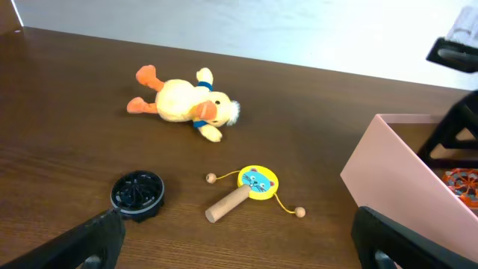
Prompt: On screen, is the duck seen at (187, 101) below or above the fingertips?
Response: Above.

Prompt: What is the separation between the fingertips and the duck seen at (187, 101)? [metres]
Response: 0.264 m.

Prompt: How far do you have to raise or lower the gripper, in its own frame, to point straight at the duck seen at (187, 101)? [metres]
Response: Down: 0.035 m.

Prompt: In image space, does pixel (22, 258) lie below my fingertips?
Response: Yes.

